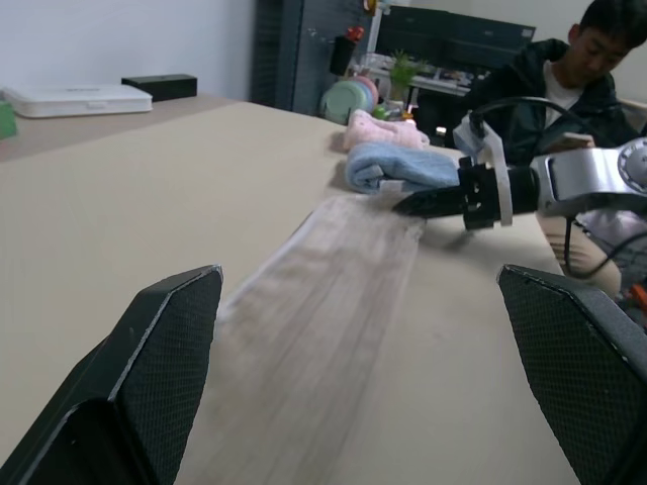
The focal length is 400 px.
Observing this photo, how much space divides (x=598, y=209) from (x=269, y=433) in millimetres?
364

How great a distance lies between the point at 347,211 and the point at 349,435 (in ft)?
0.885

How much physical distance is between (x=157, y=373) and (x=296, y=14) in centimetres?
122.0

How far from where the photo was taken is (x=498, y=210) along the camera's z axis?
36.7 centimetres

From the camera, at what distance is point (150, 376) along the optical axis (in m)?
0.064

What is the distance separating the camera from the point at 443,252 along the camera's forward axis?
0.379 meters

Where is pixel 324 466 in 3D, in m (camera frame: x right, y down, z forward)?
(0.000, 0.098, 0.174)

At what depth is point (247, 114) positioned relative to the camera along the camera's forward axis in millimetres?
773

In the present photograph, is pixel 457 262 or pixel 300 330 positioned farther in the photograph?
pixel 457 262

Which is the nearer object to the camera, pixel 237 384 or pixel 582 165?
pixel 237 384

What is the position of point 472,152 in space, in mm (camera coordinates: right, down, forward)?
(151, -95, 402)

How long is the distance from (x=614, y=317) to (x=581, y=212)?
0.367m

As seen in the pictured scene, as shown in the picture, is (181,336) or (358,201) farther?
(358,201)

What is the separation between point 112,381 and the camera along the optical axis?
0.189ft

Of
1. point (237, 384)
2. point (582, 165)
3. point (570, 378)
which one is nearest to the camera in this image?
point (570, 378)

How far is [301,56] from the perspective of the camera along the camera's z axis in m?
1.163

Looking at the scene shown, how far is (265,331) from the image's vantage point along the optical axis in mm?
241

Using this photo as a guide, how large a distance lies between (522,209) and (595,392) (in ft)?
1.127

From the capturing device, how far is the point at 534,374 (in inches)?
3.36

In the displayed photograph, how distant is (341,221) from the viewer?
15.73 inches

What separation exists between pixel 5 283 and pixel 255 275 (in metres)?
0.156

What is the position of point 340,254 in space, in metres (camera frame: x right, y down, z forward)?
(0.014, 0.008, 0.341)

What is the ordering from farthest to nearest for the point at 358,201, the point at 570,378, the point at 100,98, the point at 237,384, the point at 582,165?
1. the point at 100,98
2. the point at 358,201
3. the point at 582,165
4. the point at 237,384
5. the point at 570,378
